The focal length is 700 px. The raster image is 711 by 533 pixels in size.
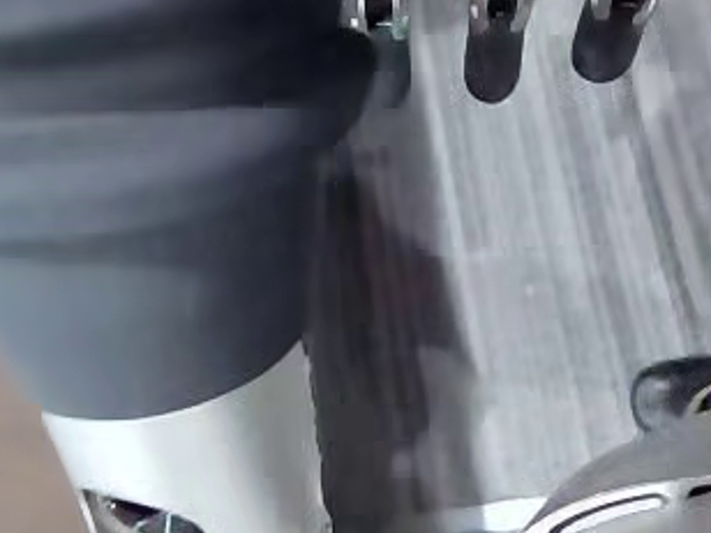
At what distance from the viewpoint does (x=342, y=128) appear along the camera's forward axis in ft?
0.222

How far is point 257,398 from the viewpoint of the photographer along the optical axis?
0.262 feet

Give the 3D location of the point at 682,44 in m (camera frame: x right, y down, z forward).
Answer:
(0.306, -0.207, 0.629)

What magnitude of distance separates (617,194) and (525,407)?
0.685ft

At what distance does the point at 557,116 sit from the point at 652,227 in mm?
140

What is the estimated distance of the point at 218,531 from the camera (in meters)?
0.086

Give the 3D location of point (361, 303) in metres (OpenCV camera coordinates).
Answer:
(0.007, 0.036, 0.686)

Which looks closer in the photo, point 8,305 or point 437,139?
point 8,305

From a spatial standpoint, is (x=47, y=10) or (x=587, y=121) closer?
(x=47, y=10)

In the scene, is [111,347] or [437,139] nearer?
[111,347]

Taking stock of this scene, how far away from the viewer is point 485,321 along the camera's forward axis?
0.635 meters

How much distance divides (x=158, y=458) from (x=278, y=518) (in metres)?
0.019

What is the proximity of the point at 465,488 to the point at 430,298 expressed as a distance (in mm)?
173

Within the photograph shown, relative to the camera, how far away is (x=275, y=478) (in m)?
0.086

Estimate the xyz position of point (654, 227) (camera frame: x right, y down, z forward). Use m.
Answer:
(0.265, -0.035, 0.602)

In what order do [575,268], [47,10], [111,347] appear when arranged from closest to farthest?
[47,10] → [111,347] → [575,268]

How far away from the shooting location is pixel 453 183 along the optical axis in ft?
2.219

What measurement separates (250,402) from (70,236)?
0.092 feet

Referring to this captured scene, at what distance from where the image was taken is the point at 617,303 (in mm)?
599

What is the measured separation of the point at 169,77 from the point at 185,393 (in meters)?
0.035

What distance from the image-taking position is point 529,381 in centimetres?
61.2

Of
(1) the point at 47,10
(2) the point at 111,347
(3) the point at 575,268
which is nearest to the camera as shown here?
(1) the point at 47,10

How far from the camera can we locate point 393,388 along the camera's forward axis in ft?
2.158
